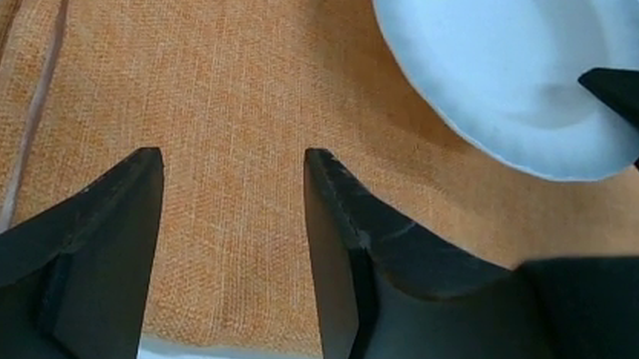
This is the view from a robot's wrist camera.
> Which half of the photo could be discarded by mistake without losing the white plate at pixel [500, 2], left or right?
Left
> Is the white plate at pixel [500, 2] lost if only the left half of the frame is kept?
Yes
